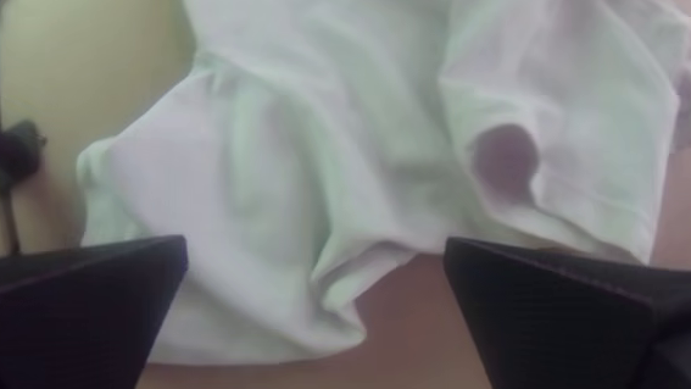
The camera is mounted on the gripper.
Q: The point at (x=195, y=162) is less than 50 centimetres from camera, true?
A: yes
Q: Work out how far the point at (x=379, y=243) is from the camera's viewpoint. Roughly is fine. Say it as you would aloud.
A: twenty-two centimetres
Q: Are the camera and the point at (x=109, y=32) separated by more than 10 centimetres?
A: yes
